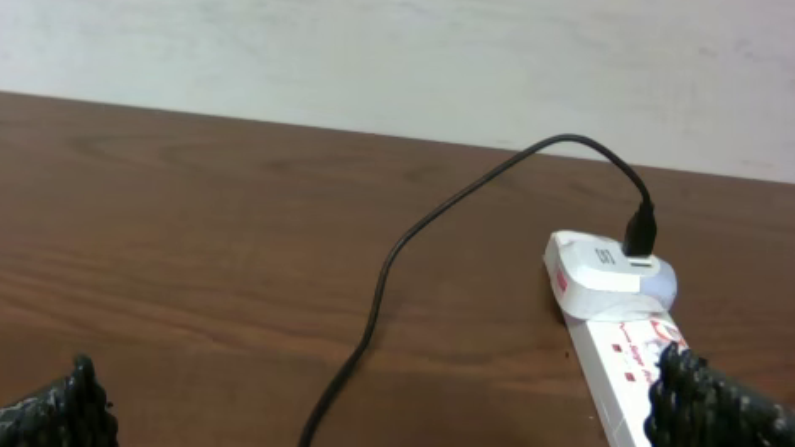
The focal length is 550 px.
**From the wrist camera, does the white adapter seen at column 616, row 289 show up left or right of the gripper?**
Measured against the claw, the white adapter seen at column 616, row 289 lies right.

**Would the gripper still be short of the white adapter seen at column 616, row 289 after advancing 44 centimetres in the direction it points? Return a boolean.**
False

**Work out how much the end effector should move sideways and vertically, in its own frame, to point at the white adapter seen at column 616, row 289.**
To center the white adapter seen at column 616, row 289 on the tool axis, the gripper moves 14.6 centimetres right and 10.3 centimetres down.

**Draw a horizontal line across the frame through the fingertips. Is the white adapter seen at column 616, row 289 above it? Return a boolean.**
True.

